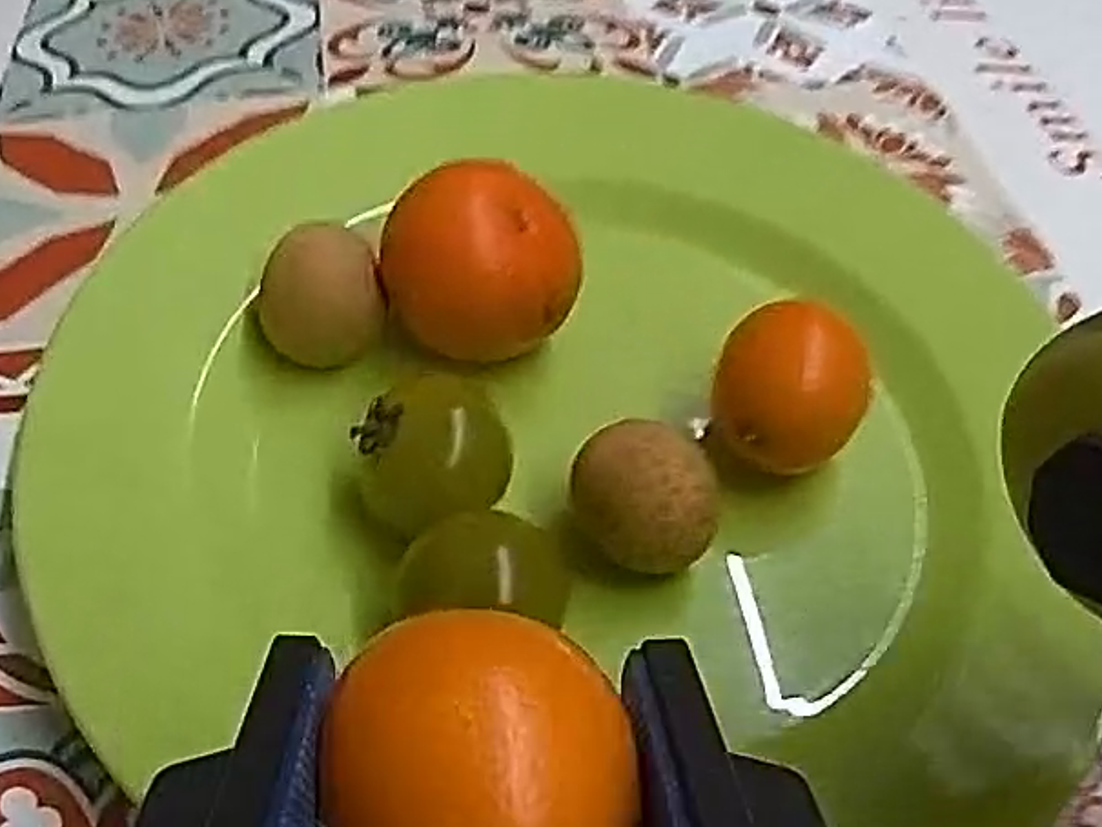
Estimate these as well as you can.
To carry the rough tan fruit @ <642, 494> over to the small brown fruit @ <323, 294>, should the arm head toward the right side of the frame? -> no
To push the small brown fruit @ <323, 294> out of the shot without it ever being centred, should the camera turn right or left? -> right
